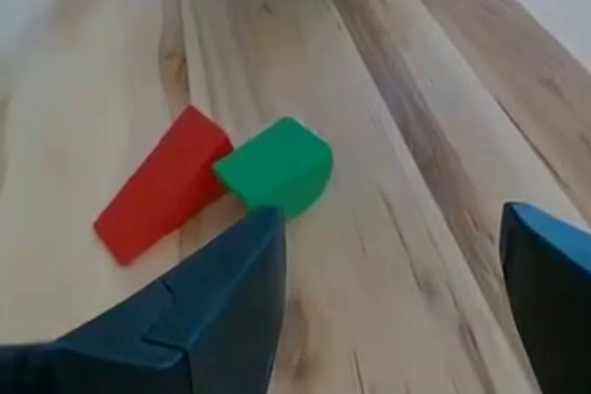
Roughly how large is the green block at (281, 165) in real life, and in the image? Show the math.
Actual span: about 3.8 cm
Opposite edges: (245, 202), (313, 134)
Span in pixels = sqrt((313 - 245)^2 + (202 - 134)^2) = 96 px
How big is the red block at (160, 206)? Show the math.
Actual span: about 6.5 cm
Opposite edges: (116, 261), (221, 130)
Span in pixels = sqrt((221 - 116)^2 + (261 - 130)^2) = 168 px
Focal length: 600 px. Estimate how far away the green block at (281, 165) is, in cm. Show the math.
Distance = focal length * actual span / span in pixels = 600 * 3.8 / 96 = 23.8 cm
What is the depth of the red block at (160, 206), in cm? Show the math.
Distance = focal length * actual span / span in pixels = 600 * 6.5 / 168 = 23.2 cm
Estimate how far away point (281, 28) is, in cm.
33.4
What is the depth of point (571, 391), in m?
0.080
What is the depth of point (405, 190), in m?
0.231
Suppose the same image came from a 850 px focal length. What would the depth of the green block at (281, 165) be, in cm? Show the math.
Distance = focal length * actual span / span in pixels = 850 * 3.8 / 96 = 33.6 cm
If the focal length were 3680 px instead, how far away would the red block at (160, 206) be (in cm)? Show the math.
Distance = focal length * actual span / span in pixels = 3680 * 6.5 / 168 = 142.4 cm
